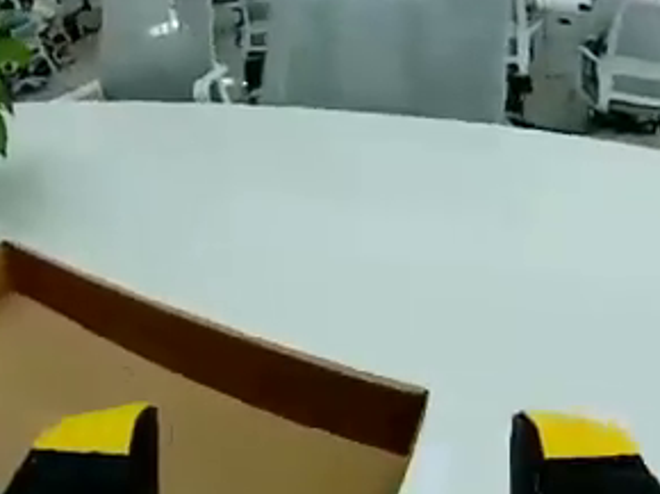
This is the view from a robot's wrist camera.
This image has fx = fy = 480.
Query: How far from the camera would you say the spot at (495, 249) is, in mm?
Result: roughly 445 mm
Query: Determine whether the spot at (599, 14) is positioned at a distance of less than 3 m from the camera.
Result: yes
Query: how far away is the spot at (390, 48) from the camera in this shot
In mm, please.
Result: roughly 780 mm
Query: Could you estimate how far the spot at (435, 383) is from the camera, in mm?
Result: roughly 321 mm
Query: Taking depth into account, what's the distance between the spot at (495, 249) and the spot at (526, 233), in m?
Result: roughly 0.048 m
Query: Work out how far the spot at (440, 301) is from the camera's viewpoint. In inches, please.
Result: roughly 15.4 in
